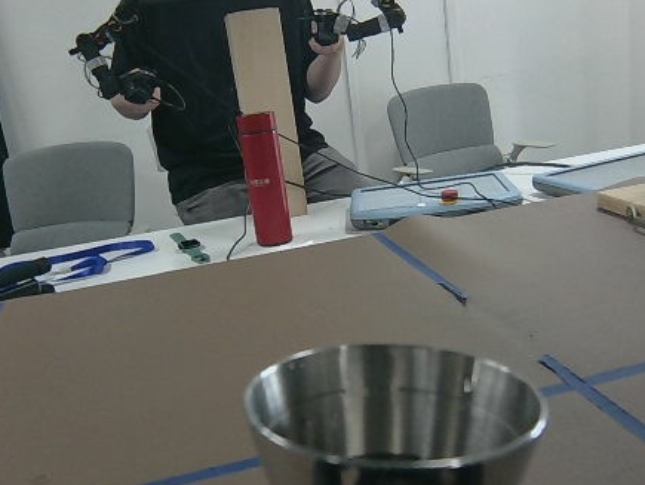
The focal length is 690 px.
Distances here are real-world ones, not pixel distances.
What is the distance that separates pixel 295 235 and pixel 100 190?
3.725 feet

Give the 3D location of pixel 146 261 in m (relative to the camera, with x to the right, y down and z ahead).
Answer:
(-0.306, 0.034, 1.200)

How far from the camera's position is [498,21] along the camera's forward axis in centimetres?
276.8

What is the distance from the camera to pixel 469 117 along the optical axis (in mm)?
2626

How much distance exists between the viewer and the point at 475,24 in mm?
2745

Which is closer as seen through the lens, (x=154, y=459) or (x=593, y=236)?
(x=154, y=459)

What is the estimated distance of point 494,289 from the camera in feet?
1.844

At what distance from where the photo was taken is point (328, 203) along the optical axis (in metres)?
1.454

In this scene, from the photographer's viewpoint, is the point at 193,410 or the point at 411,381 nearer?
the point at 411,381

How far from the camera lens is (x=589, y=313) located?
493 millimetres

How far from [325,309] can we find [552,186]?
2.598 ft

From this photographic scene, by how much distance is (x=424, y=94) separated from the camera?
2548 millimetres

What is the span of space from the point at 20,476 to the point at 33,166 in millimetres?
1964

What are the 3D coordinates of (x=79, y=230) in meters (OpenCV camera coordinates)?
(-0.757, -0.037, 2.154)

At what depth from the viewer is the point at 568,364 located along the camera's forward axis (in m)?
0.427

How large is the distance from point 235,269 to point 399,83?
2.144m

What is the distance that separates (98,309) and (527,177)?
1017mm

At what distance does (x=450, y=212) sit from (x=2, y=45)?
1837 mm

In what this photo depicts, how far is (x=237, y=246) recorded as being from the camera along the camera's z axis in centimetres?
120.1

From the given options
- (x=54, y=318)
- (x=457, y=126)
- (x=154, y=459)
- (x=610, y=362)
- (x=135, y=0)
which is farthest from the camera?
(x=457, y=126)

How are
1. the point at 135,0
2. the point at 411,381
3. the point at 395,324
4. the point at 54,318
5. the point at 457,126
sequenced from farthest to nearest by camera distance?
the point at 457,126
the point at 135,0
the point at 54,318
the point at 395,324
the point at 411,381

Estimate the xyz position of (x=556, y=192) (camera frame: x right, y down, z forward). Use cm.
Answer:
(41.6, -8.9, 122.4)

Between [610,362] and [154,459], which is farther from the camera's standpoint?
[610,362]
